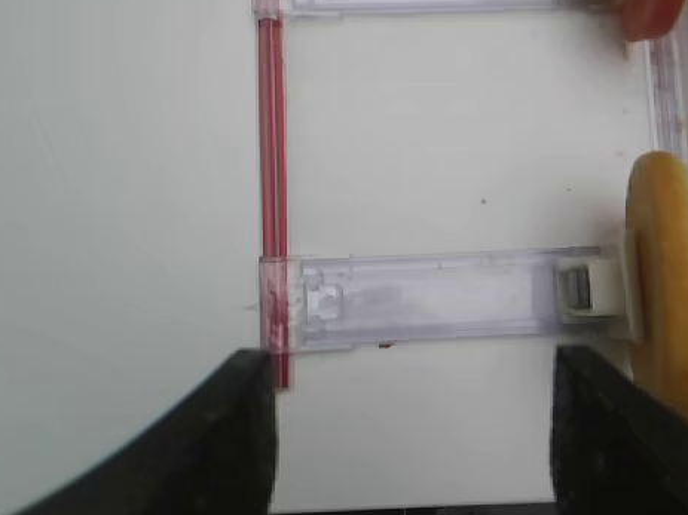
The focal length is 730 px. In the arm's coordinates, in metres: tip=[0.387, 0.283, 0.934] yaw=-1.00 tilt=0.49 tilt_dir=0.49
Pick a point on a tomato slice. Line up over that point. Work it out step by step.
Tomato slice: at (651, 6)
Where the gripper would land: (391, 348)
Gap right in the image ~ 0.096 m
Gap up in the image ~ 0.127 m
Image right, in the arm's axes = (cos(yaw), sin(yaw)) = (cos(-1.00), sin(-1.00)) = (0.540, -0.841)
Image up, in the arm's axes = (-sin(yaw), cos(yaw)) = (0.841, 0.540)
Move = gap right * image right + gap up * image up = 0.096 * (0.540, -0.841) + 0.127 * (0.841, 0.540) = (0.159, -0.012) m
Goal = tip + move = (0.387, 0.283) + (0.159, -0.012) = (0.546, 0.271) m
Distance to move = sqrt(0.159**2 + (-0.012)**2) = 0.159 m
Lined up already (within 0.02 m)? 0.159 >= 0.02, so no
